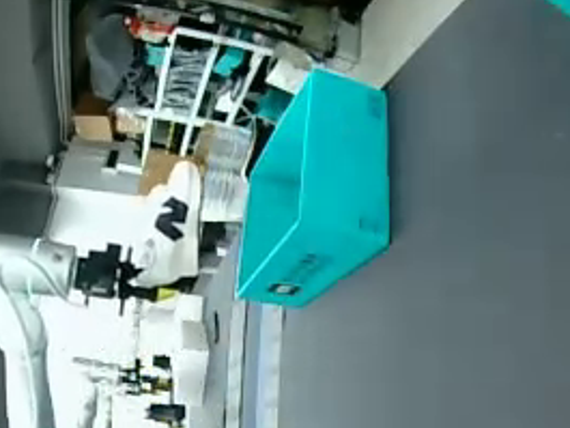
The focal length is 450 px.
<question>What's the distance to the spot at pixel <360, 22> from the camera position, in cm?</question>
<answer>Roughly 358.3 centimetres</answer>
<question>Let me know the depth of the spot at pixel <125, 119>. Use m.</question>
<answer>Roughly 4.583 metres</answer>
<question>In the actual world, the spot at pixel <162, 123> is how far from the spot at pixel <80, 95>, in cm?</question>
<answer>Roughly 116.5 centimetres</answer>
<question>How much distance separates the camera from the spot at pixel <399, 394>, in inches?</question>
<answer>Roughly 20.4 inches</answer>
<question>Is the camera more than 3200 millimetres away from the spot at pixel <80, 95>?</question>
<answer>Yes</answer>
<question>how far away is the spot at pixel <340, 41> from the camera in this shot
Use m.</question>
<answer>Roughly 3.366 metres</answer>
